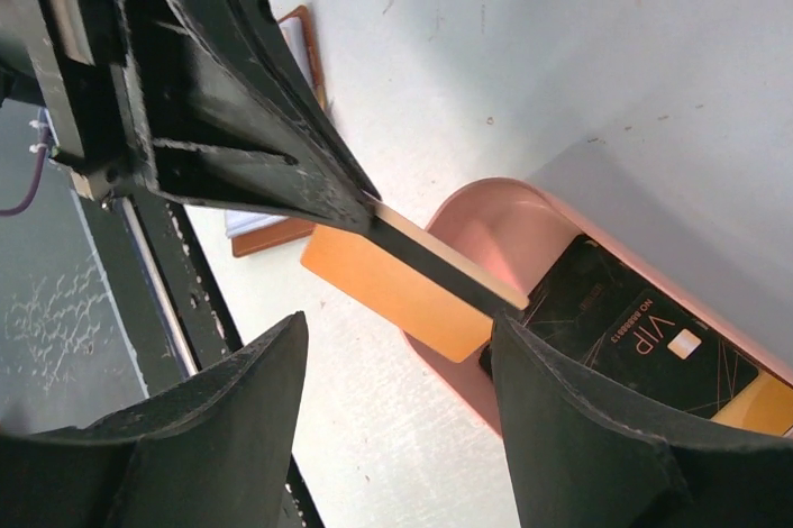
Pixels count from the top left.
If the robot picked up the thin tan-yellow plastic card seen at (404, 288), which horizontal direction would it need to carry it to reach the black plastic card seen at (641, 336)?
Right.
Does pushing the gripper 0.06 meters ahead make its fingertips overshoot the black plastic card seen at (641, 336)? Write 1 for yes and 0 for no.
1
